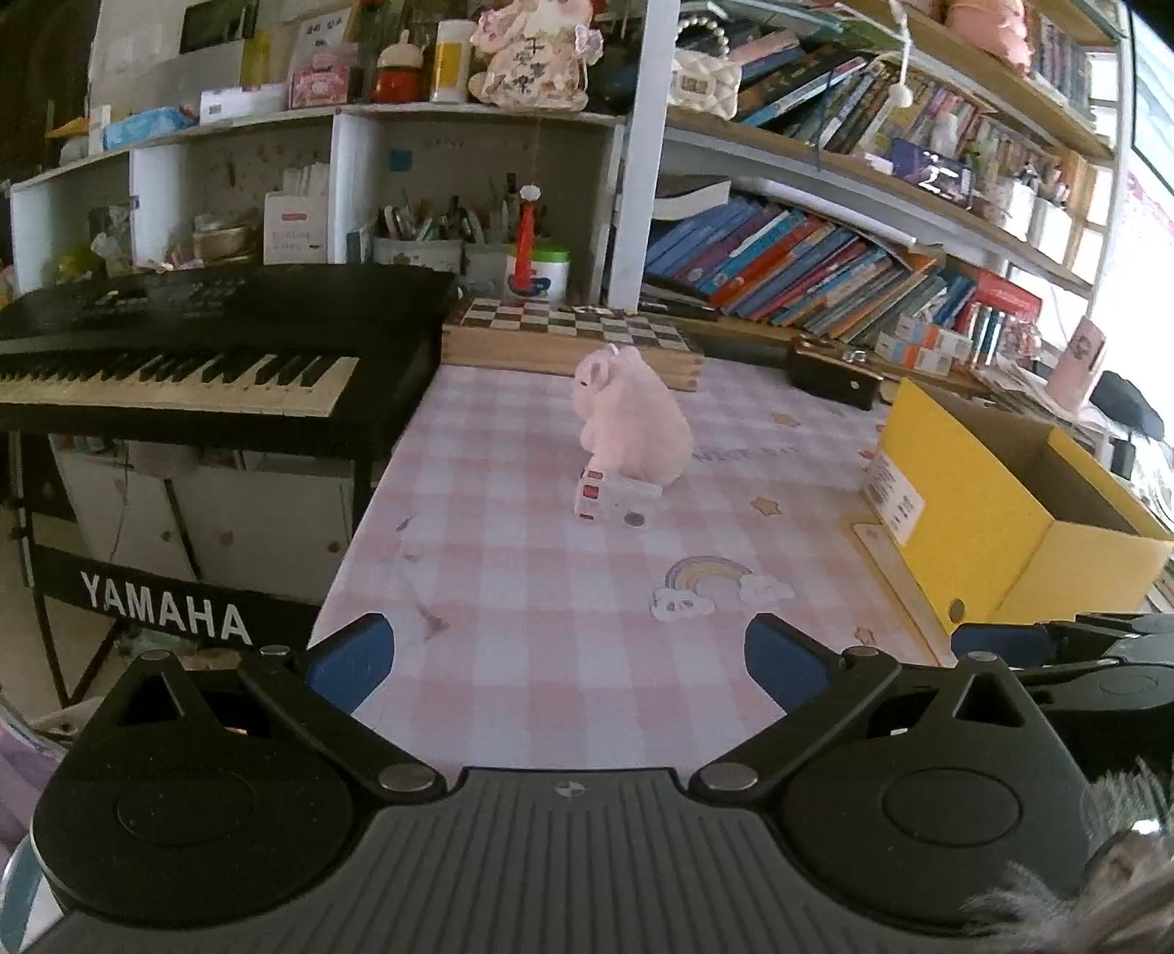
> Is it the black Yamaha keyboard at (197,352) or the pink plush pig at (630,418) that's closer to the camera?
The pink plush pig
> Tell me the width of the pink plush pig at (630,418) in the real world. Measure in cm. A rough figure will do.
8 cm
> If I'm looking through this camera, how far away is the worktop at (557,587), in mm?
319 mm
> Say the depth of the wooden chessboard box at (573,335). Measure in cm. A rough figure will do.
58 cm
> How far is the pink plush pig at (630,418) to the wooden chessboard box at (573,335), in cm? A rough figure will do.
23 cm
